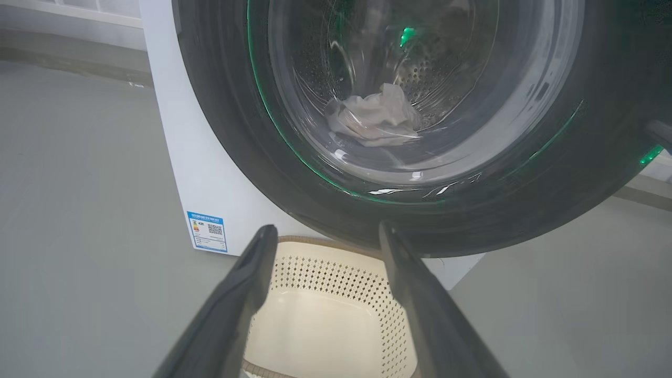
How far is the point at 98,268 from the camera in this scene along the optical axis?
0.45 metres

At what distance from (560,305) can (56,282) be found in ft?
3.41

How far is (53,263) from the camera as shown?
42.9cm

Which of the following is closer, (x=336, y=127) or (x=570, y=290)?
(x=336, y=127)

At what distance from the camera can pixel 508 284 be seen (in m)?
0.62

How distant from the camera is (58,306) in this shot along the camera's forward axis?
383mm

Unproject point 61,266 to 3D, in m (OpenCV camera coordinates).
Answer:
(-0.489, 0.148, 0.430)

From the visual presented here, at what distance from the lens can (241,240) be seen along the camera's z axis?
0.47 m

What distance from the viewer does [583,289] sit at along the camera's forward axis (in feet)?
2.15

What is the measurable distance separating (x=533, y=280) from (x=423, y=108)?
586mm

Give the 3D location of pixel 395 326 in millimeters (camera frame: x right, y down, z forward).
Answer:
(102, 246, 438)

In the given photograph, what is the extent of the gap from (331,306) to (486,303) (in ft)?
1.15

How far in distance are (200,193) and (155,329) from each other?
0.751ft

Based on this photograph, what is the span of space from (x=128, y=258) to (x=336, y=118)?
0.47m

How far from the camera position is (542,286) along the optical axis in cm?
63.2

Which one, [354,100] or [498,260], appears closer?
[354,100]

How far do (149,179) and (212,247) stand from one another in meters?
0.29

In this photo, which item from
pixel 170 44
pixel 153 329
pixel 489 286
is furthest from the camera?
pixel 489 286

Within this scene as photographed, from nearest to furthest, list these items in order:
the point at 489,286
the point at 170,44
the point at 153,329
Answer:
the point at 170,44, the point at 153,329, the point at 489,286

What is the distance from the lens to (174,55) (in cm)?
28.9

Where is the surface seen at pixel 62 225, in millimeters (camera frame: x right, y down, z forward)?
(-547, 83, 486)

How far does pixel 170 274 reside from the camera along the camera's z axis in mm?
468

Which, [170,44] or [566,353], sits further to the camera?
[566,353]
